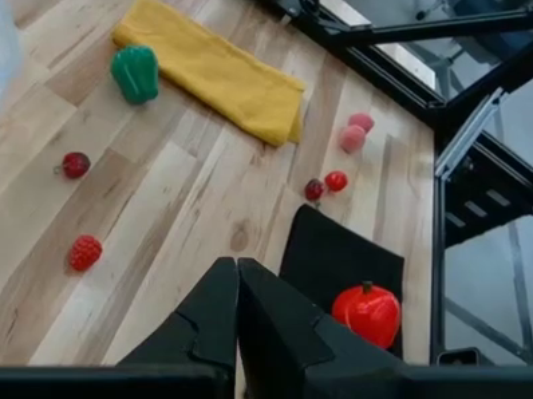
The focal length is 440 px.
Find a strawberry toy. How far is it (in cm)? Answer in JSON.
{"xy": [86, 249], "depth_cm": 33.1}
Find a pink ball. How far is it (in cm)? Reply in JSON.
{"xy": [354, 134], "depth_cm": 56.5}
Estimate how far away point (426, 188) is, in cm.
61.9
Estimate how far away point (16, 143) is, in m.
0.366
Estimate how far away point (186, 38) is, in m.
0.522
